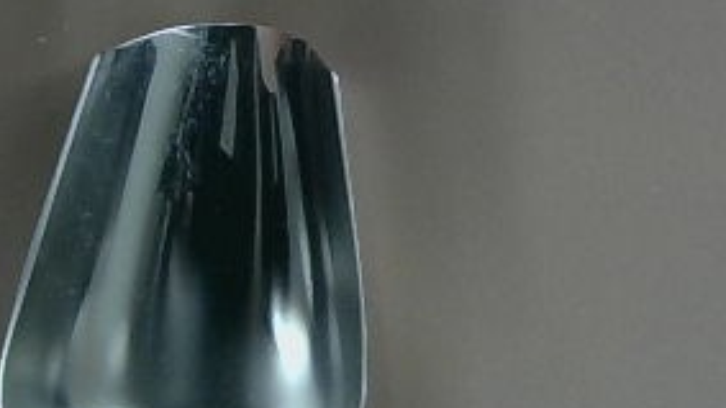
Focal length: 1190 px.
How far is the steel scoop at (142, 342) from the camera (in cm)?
32.2
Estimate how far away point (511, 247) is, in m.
0.34
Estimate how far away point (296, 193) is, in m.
0.33
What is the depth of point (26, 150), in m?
0.35
